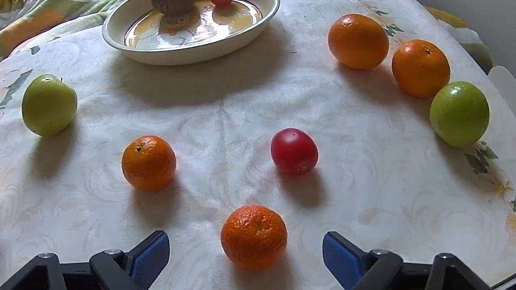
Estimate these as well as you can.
[request] To approach the red tomato at (294,151) from the side away from the green apple, do I come in from the right or left, in the camera view?
1. right
2. left
[reply] 1. right
[request] Cropping in from just one edge, from which edge, top or bottom, would the mandarin at (253,236) survive longer than the red tomato at (294,151)?
1. bottom
2. top
[reply] 2. top
[request] Which side border of the image, left or right, has less space between it and the green apple?
1. left
2. right
[reply] 1. left
[request] If the photo is cropped starting at the upper edge, would the red tomato at (294,151) be removed before the mandarin at (253,236)?
1. no
2. yes
[reply] 2. yes
